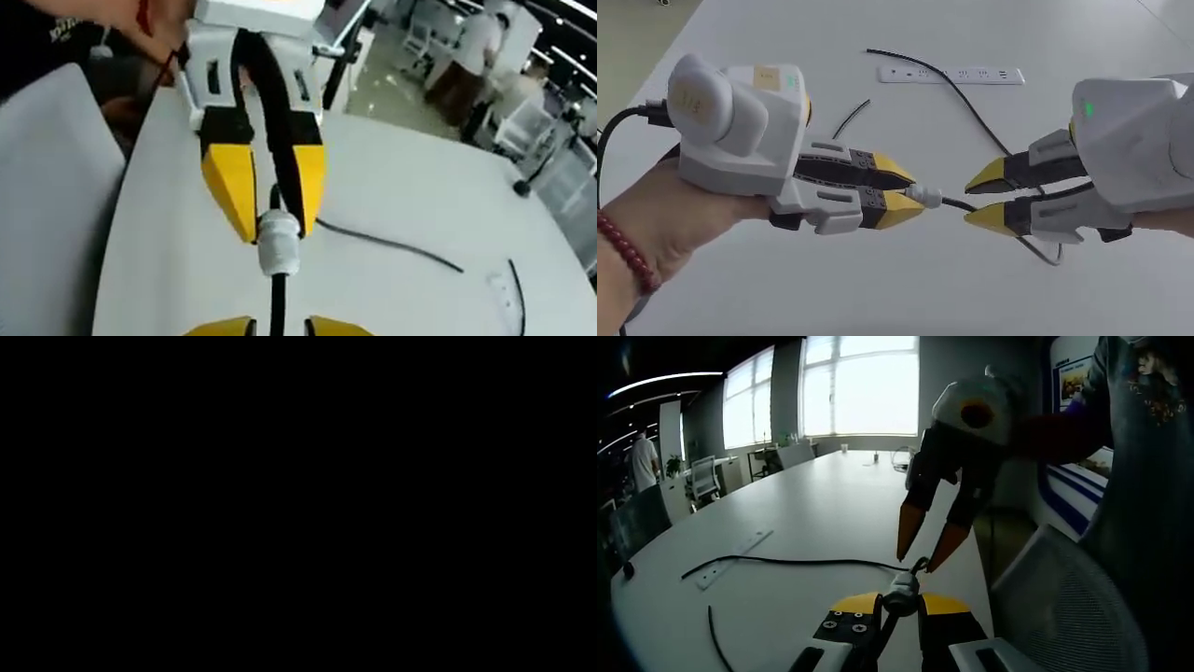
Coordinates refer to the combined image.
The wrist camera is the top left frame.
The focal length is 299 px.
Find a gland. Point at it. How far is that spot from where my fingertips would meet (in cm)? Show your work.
Where the fingertips would meet: pixel (278, 312), depth: about 12.5 cm
Gland: pixel (280, 239), depth: about 12.8 cm
Ahead = object depth - fingertip depth = 12.8 - 12.5 = 0.3 cm
Right of the fingertips: about 0.1 cm
Down from the fingertips: about -3.4 cm
Straight-line distance = sqrt(ahead^2 + right^2 + down^2) = sqrt(0.3^2 + 0.1^2 + (-3.4)^2) = 3.4 cm
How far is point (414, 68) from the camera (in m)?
4.03
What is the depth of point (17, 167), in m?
0.21
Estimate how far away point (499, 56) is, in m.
2.44
